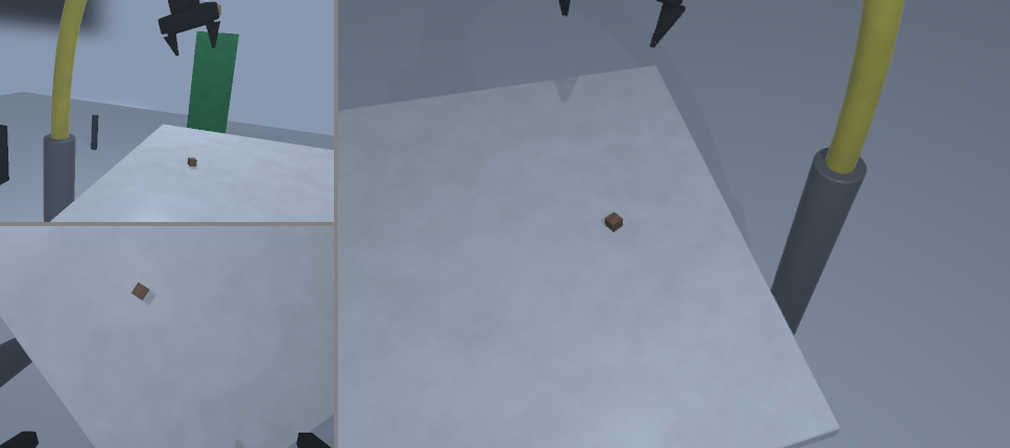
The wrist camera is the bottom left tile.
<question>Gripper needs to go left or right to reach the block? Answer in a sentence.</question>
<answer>Measured against the claw, the block lies left.</answer>
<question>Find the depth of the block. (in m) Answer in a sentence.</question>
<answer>By my estimate, the block is 0.353 metres from the camera.</answer>
